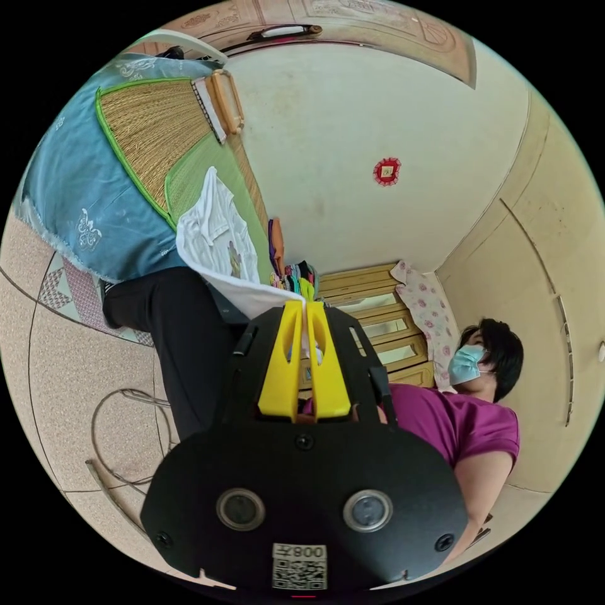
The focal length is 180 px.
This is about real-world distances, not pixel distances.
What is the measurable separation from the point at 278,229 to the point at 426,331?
246.6 centimetres

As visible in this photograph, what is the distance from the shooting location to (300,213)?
6.086 ft

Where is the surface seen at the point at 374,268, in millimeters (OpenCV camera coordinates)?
(1240, -661, 2928)

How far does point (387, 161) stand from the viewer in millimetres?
1256

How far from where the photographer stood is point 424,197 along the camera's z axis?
163.2cm

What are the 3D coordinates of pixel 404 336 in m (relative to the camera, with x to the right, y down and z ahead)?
(1.557, 0.481, 2.470)

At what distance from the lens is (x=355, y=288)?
283.3cm

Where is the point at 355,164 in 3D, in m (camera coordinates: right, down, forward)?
(0.483, -1.337, 1.316)

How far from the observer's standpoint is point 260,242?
54.71 inches

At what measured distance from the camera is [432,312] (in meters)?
2.39

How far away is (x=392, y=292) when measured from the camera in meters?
2.72

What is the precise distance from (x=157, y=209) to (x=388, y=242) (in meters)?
2.79

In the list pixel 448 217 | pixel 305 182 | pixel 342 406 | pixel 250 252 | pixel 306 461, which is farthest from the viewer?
pixel 448 217

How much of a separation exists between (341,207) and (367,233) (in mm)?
634

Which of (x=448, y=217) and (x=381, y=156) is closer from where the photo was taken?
(x=381, y=156)

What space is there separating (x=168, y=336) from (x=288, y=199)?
177.2 cm

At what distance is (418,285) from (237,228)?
2915 mm

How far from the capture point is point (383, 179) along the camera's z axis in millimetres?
1459

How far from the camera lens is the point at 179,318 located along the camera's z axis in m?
0.37

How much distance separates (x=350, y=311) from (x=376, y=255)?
3.418 ft

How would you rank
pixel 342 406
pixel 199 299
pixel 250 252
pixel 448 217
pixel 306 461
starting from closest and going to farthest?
pixel 306 461, pixel 342 406, pixel 199 299, pixel 250 252, pixel 448 217

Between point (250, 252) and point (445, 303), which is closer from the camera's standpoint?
point (250, 252)

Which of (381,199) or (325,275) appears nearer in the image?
(381,199)
